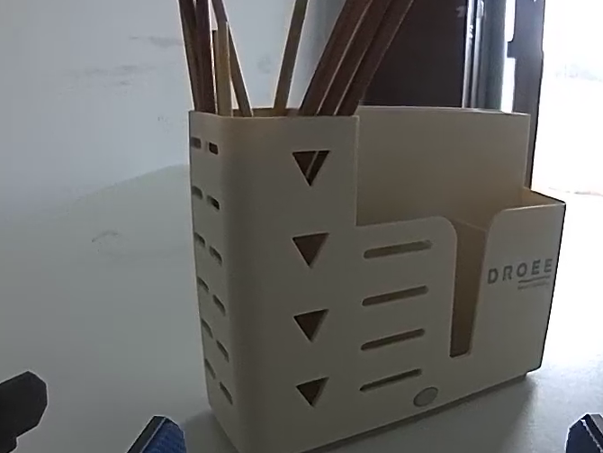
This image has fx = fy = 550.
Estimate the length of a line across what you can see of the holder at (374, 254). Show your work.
True size ≈ 15.9 cm
Opposite edges: (375, 107), (383, 425)
Size in pixels = sqrt((383 - 375)^2 + (425 - 107)^2) = 318 px
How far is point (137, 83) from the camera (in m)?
0.993
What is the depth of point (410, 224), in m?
0.243
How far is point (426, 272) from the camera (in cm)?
25.7
